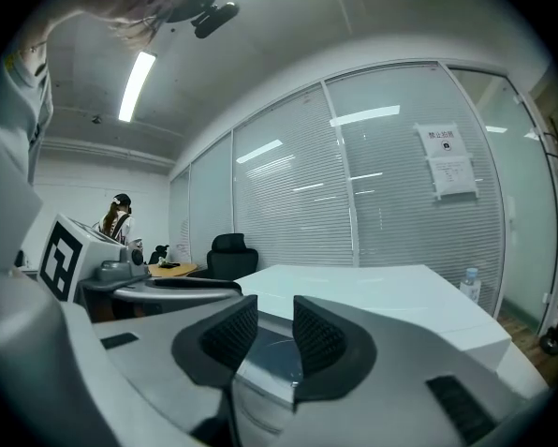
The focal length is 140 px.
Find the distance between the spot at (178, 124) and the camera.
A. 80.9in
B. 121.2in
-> A
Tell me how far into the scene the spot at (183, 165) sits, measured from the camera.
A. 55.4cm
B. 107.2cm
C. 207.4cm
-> C
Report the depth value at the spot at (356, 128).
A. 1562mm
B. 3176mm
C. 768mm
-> C
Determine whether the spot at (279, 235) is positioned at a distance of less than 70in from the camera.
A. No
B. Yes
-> B
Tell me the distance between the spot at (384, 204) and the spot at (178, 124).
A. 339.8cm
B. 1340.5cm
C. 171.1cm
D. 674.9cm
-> A
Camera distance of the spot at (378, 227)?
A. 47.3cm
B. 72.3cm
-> B
